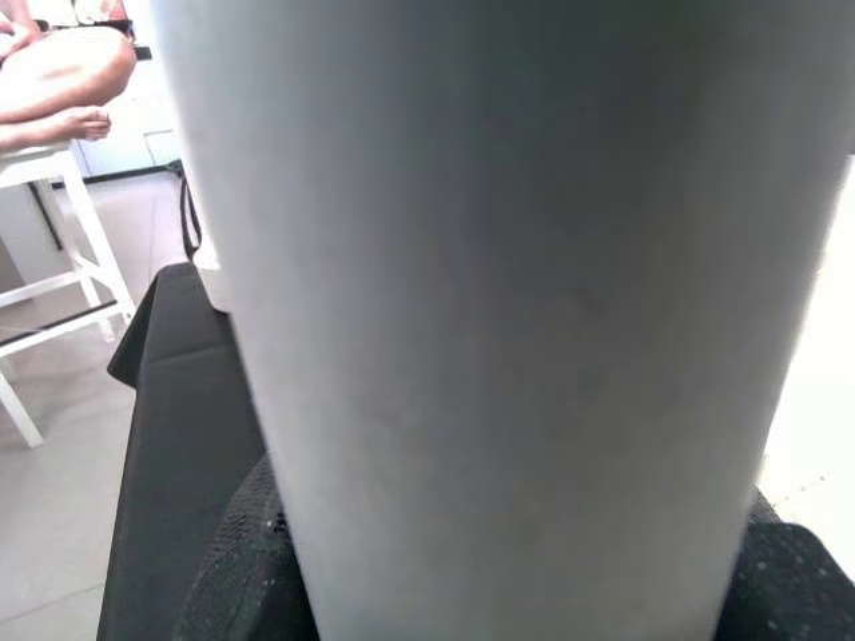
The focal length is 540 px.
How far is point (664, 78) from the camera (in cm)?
3.8
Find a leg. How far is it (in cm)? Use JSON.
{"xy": [496, 307], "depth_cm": 4.5}
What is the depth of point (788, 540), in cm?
6.3
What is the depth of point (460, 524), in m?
0.055
